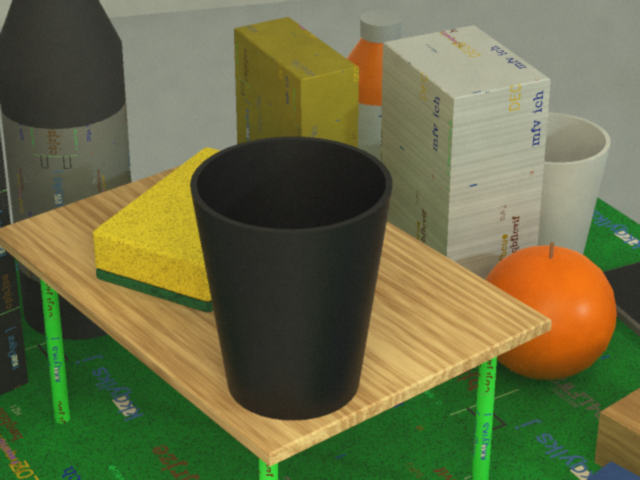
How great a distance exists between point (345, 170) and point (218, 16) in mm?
3101

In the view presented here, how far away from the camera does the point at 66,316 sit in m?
1.021

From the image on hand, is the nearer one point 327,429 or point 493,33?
point 327,429

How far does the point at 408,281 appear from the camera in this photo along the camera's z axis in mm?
855

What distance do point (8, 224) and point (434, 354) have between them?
0.279m

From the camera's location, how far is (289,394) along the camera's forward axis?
73.9cm

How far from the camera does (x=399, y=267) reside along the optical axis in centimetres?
86.7

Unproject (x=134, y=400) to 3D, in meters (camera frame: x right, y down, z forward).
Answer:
(-0.112, 0.097, 0.973)

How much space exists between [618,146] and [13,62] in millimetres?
2413

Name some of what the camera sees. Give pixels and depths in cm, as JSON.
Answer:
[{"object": "cup", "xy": [292, 277], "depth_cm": 69.7}]

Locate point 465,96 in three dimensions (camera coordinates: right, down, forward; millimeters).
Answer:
(86, -85, 952)

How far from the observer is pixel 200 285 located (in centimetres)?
82.1

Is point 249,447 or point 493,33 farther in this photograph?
point 493,33

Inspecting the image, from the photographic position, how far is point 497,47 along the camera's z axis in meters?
1.013

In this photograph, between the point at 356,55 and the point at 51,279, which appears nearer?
the point at 51,279

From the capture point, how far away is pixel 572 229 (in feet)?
3.537

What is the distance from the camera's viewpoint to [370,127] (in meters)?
1.151

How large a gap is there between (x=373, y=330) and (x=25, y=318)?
319 mm
